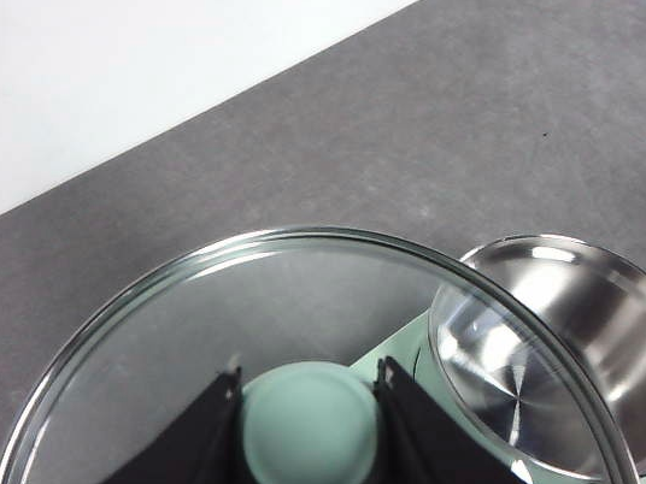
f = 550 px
- Can you see whether the open small steamer at (591, 356) or the lid at (277, 320) is farther from the camera?
[a] the lid [b] the open small steamer
- a
- Can you see whether the point at (589, 59) or the point at (582, 173) is farther from the camera?
[a] the point at (589, 59) [b] the point at (582, 173)
- a
- Can you see whether the point at (219, 335) or the point at (333, 124) is farther from the camera?
[a] the point at (333, 124) [b] the point at (219, 335)
- a
- Can you see whether the point at (128, 266) or the point at (523, 306) is farther from the camera?
[a] the point at (523, 306) [b] the point at (128, 266)
- b
- How far from the point at (397, 246) is the lid at (277, 320)?
[a] 76.6 cm [b] 31.0 cm [c] 48.7 cm
- b
